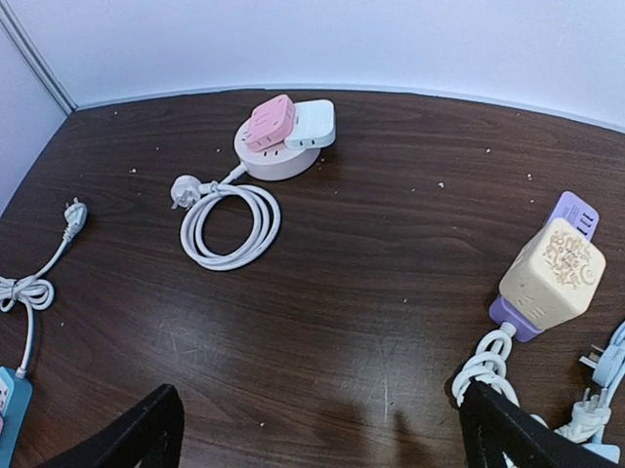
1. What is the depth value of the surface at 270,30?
410 millimetres, roughly.
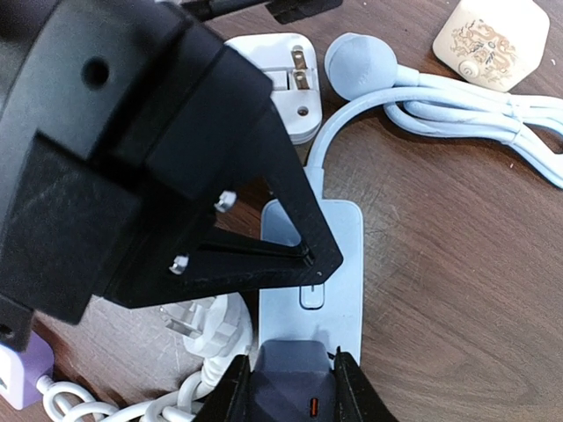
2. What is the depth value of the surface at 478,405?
136 millimetres, roughly.
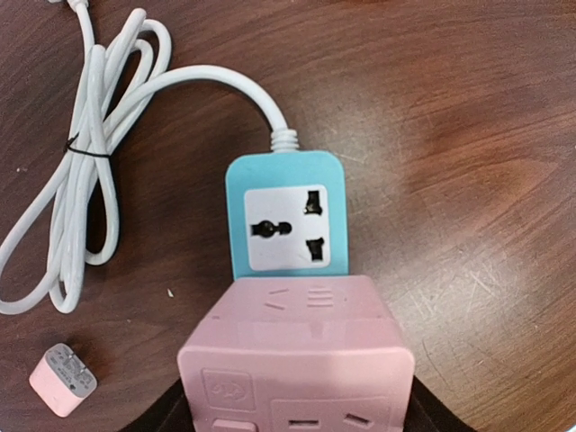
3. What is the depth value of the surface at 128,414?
174 millimetres, roughly.
